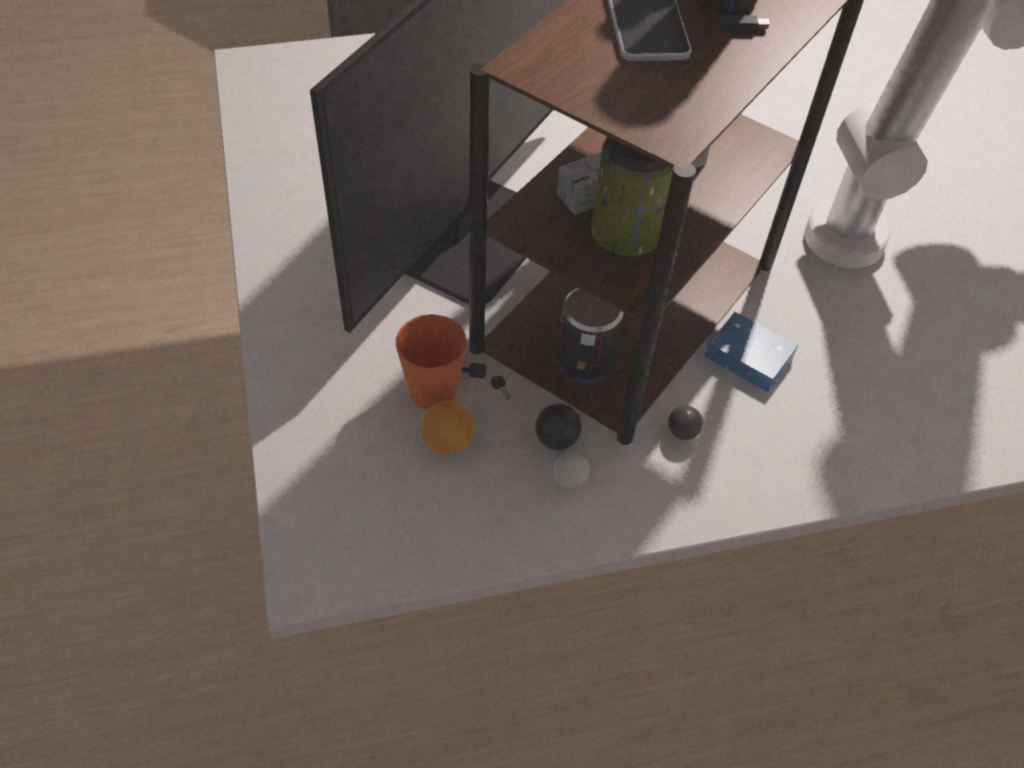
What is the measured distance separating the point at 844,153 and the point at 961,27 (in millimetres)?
232

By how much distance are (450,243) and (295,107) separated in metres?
0.39

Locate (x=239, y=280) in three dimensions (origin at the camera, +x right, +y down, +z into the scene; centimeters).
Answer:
(-37.2, -14.1, 141.3)

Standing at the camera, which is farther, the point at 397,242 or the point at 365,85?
the point at 397,242

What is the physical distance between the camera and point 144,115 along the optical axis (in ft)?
9.48

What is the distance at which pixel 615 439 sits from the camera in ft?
4.19

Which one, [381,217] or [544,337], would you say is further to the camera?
[544,337]

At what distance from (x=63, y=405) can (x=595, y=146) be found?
1538 millimetres

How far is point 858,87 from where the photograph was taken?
171.7 centimetres

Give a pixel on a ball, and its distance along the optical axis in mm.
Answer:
[685, 422], 1250 mm

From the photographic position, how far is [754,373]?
132.2cm

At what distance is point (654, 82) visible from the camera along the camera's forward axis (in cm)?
100.6

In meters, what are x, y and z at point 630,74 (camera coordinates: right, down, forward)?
(0.116, -0.302, 1.012)

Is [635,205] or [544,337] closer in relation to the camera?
[635,205]

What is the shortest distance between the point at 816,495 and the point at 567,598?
0.91 m

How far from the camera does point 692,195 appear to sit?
48.23 inches

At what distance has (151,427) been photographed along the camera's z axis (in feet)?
7.44

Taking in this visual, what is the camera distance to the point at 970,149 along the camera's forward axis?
1.63 m

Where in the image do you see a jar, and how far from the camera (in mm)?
(629, 200), 1089 mm
